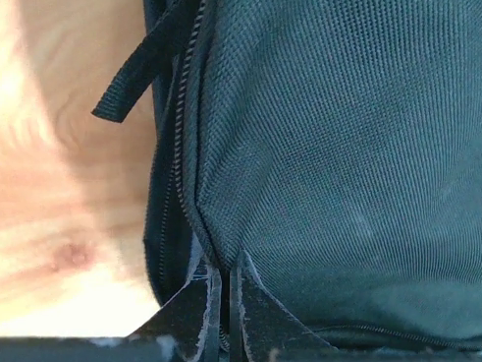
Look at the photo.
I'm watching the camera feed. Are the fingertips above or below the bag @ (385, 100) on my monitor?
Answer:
Below
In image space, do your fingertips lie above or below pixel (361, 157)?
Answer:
Below
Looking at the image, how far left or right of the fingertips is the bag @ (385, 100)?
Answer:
Right: 5.3 cm
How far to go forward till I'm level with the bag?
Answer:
3.6 cm
